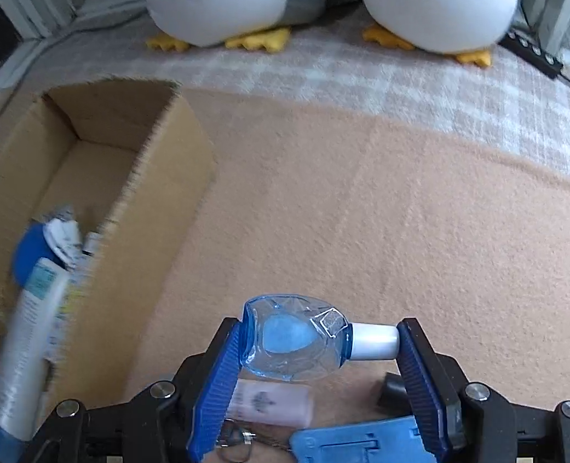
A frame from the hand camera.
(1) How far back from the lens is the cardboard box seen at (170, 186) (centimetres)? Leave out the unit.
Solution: 16.1
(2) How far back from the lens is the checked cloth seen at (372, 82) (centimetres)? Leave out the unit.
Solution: 22.0
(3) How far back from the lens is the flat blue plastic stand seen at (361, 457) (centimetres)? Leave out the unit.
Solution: 11.9
